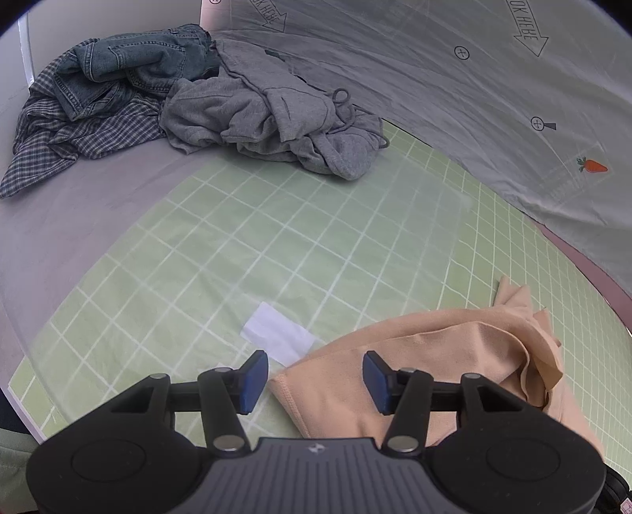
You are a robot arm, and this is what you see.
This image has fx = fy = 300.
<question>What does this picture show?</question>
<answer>A black two-fingered gripper reaches over a peach cloth on a green grid-lined surface, with crumpled grey, denim and checked clothes behind it.</answer>
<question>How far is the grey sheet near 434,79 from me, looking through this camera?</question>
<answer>The depth is 0.412m.</answer>
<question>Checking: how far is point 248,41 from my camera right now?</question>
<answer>0.466m or so.</answer>
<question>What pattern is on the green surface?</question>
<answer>A grid of white lines</answer>
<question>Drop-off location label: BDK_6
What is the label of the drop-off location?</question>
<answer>The drop-off location is labelled BDK_6.</answer>
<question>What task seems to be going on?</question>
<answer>Handling or sorting clothes</answer>
